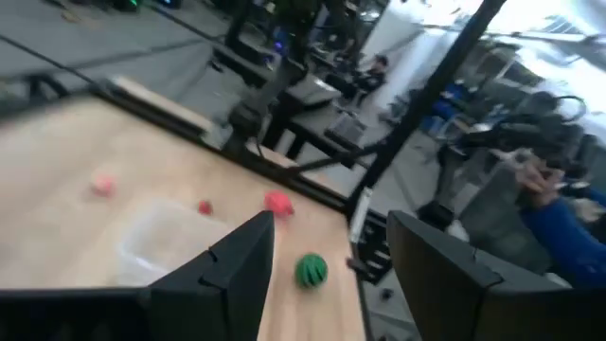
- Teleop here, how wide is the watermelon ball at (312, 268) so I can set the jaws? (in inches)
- I'd estimate 2.2 in.
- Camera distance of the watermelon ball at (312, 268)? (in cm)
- Close to 54.1 cm.
